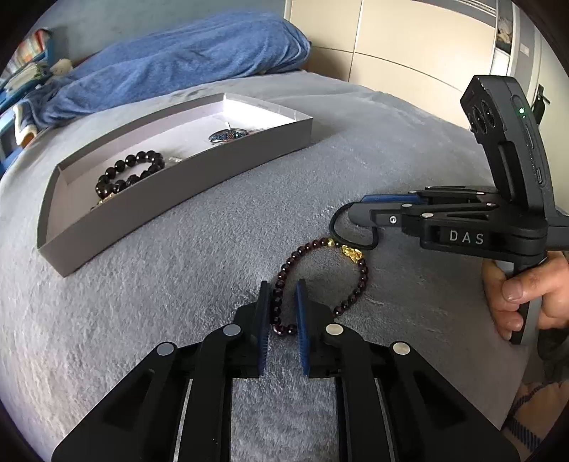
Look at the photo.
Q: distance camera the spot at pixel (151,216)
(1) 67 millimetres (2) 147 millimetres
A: (2) 147 millimetres
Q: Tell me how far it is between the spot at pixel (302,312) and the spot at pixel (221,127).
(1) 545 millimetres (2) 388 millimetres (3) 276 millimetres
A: (3) 276 millimetres
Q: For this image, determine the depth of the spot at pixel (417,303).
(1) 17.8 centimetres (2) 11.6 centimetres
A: (2) 11.6 centimetres
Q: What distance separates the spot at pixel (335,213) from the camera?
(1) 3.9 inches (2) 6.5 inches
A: (2) 6.5 inches
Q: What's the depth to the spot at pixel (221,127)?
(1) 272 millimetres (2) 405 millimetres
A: (1) 272 millimetres
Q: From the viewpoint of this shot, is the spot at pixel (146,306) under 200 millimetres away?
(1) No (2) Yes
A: (2) Yes
